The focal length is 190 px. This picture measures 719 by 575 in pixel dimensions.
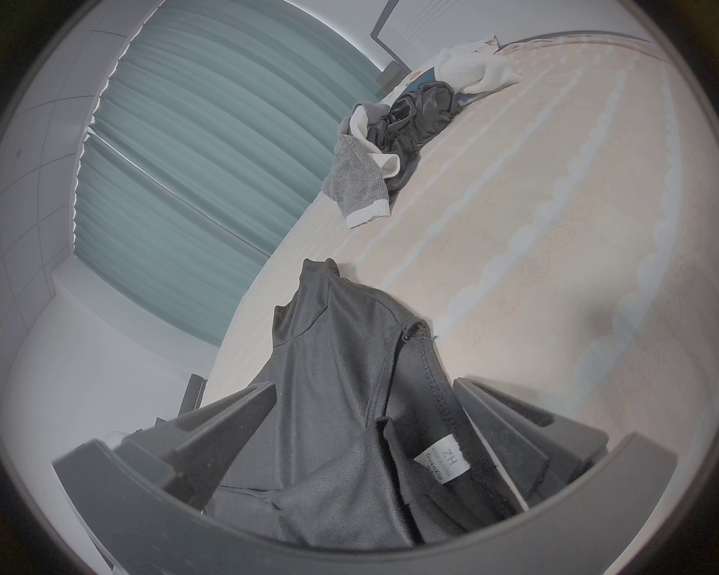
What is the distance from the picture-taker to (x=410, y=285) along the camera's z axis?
160 millimetres

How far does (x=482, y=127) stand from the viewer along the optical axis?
19.2 cm

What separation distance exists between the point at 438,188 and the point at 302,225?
0.775 metres

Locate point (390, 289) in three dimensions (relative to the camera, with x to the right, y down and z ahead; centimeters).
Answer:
(2.8, 0.2, 17.6)

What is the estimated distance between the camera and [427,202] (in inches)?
7.95

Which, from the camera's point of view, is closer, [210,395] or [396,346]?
[396,346]

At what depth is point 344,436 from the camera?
0.122 metres

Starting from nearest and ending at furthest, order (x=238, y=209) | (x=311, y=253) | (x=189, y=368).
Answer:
(x=311, y=253)
(x=238, y=209)
(x=189, y=368)

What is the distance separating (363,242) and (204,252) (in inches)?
75.66

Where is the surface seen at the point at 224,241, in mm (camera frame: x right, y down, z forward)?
(-1201, -410, 1492)

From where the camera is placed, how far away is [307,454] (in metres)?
0.136

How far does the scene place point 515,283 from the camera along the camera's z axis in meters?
0.094

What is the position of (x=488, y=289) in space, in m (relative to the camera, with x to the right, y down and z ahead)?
(0.079, 0.001, 0.106)

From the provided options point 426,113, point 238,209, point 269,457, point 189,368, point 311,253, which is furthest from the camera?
point 189,368

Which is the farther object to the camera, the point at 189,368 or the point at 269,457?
the point at 189,368

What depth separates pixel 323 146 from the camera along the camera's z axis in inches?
48.37

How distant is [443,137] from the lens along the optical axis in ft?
0.857

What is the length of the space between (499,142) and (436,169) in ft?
0.291

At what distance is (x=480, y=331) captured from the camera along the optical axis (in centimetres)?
9.8

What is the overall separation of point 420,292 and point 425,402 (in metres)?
0.080

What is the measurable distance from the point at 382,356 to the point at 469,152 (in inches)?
9.85

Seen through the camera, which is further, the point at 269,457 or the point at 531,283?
the point at 269,457

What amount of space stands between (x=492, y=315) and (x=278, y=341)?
0.287 meters
